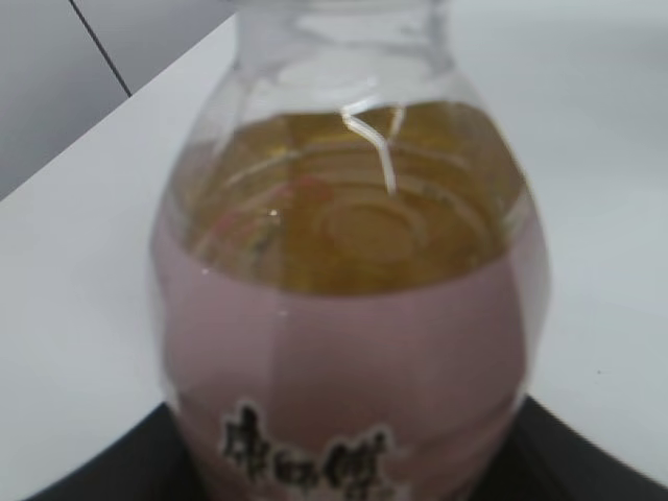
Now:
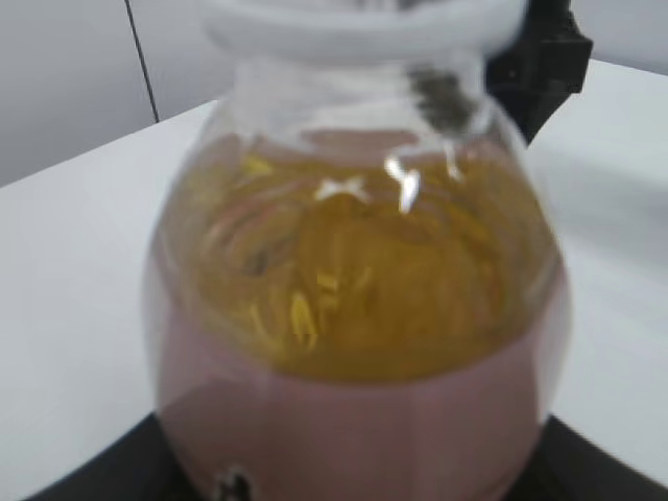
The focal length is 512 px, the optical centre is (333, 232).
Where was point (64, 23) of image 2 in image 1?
[11, 21]
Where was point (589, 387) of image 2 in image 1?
[600, 245]
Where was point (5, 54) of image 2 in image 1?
out of view
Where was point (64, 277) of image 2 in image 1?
[86, 268]
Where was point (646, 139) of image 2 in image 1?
out of view
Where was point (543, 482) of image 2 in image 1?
on the gripper
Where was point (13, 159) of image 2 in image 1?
[10, 169]
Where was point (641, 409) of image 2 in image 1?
[655, 253]
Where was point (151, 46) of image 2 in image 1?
[103, 19]
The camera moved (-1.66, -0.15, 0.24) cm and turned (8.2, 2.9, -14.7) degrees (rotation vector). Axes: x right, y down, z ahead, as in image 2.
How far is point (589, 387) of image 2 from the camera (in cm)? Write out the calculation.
In image 1: (600, 245)
Lens distortion: small
With the camera's turn undone = (600, 245) rotated by (-8.2, -2.9, 14.7) degrees = (553, 382)
Disparity in x = 553 - 589 = -36 px
Pixels from centre = 553 - 333 = 220 px
Depth = (focal length · move right - pixels from centre · move ahead) / disparity = (512 · (-1.66) - 220 · 0.24) / (-36) = (-849.92 - 52.8) / (-36) = -902.72 / (-36) = 25.1 cm
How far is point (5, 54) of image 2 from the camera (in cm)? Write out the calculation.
In image 1: out of view, so can't triangulate
Depth ≈ 43.7 cm
